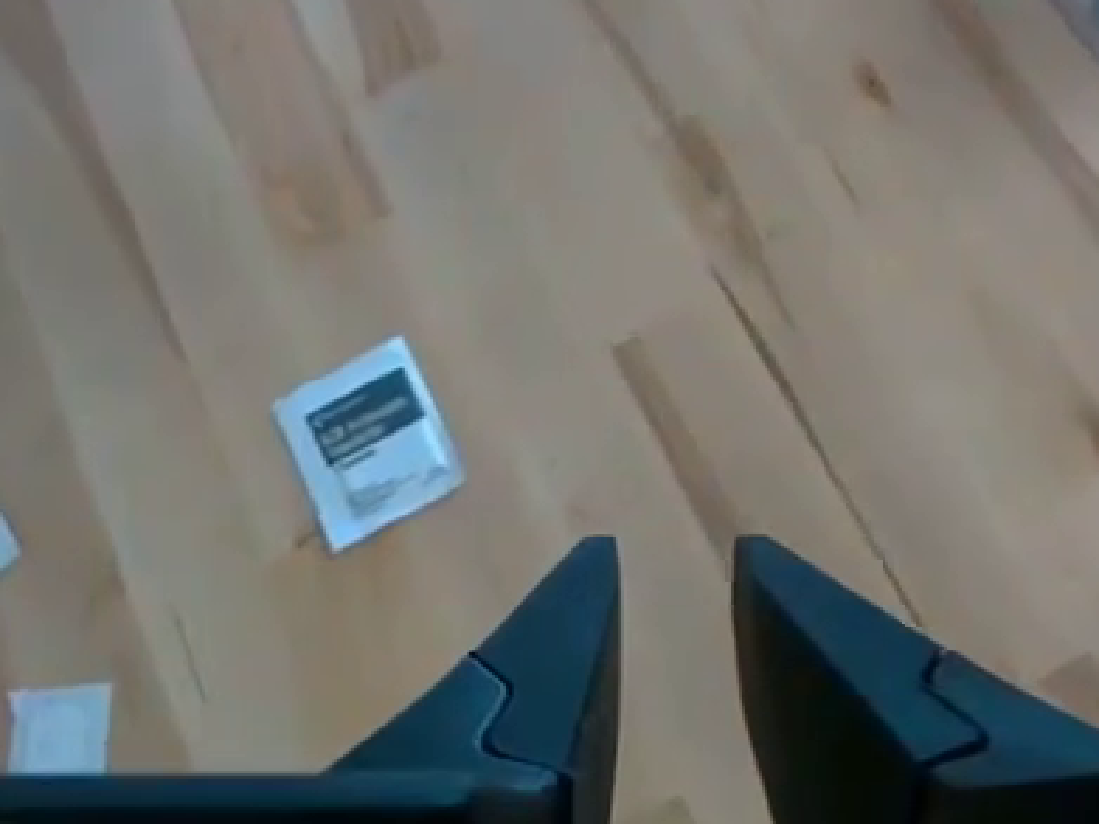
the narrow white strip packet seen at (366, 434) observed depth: 0.30 m.
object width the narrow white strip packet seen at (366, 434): 0.05 m.
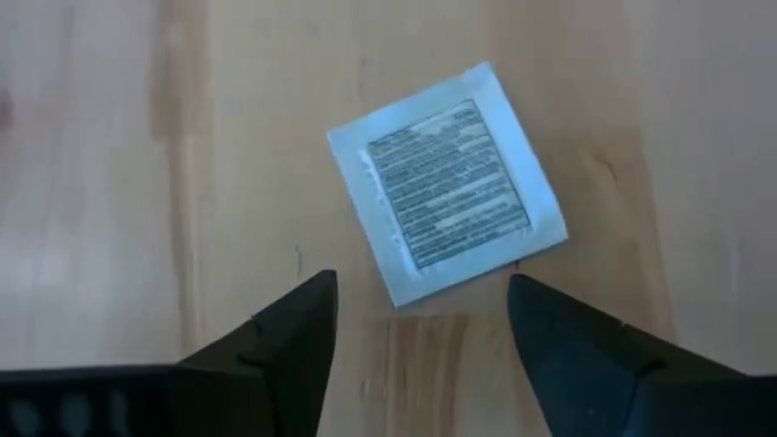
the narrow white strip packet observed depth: 0.11 m.
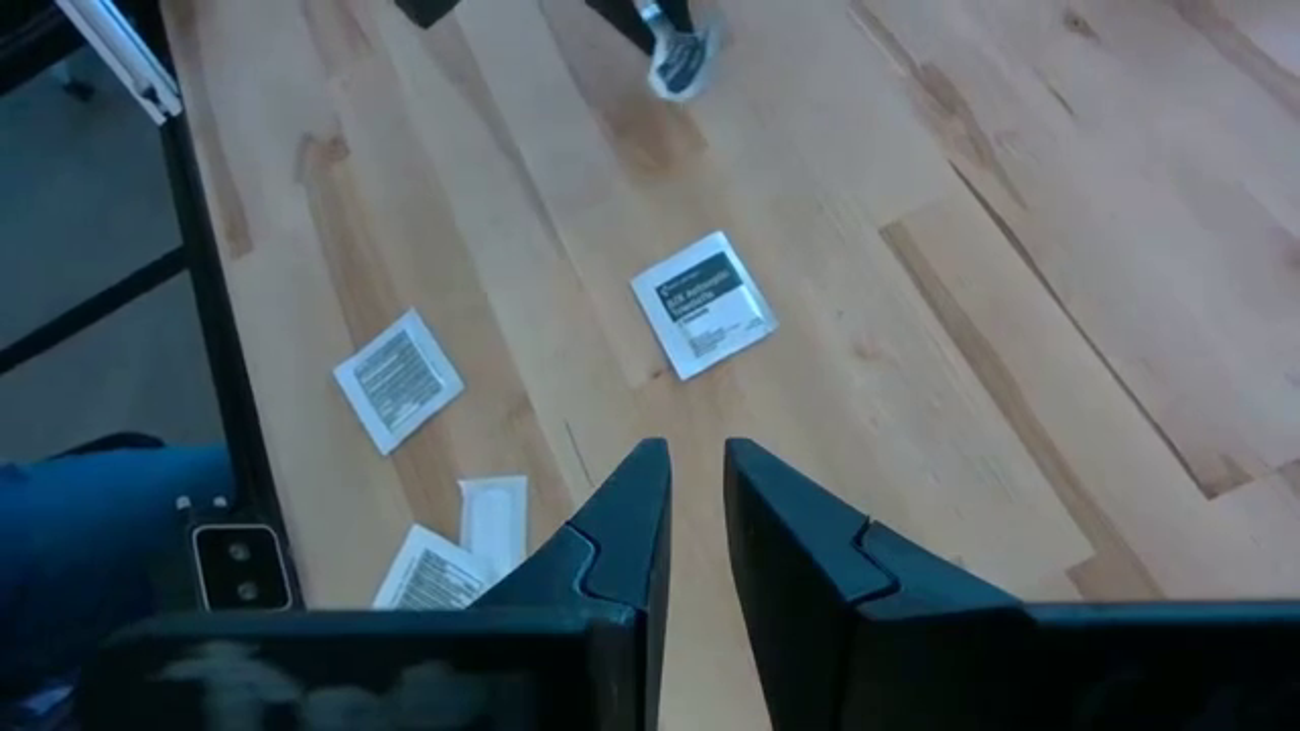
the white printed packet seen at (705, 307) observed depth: 0.30 m.
